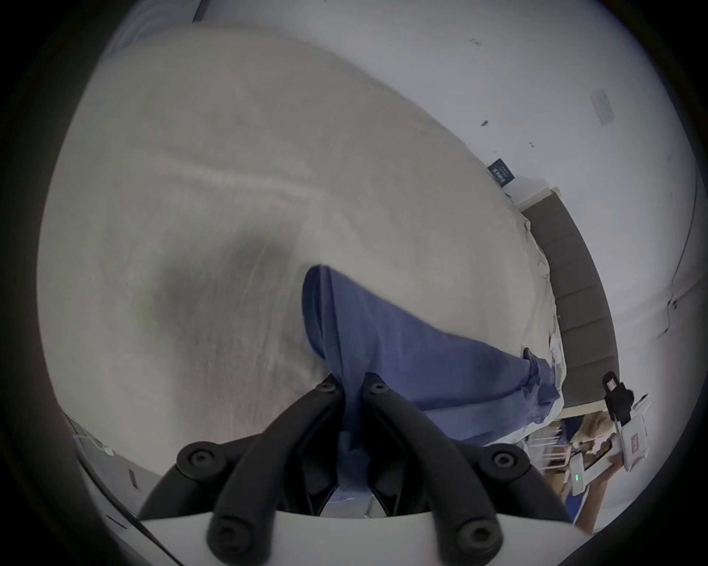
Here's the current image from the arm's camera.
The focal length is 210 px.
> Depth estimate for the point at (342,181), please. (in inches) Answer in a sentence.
From the lens, the point at (342,181) is about 8.2 inches away.
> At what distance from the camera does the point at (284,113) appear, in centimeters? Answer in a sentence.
The distance between the lens and the point at (284,113) is 19.8 centimeters.
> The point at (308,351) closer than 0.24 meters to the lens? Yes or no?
Yes.
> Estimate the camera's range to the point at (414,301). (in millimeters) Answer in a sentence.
From the lens, the point at (414,301) is about 211 millimeters away.
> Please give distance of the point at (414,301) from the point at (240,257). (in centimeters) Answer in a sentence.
A string stretched from the point at (414,301) to the point at (240,257) would measure 16.7 centimeters.
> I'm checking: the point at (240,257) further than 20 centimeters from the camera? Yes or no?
No.
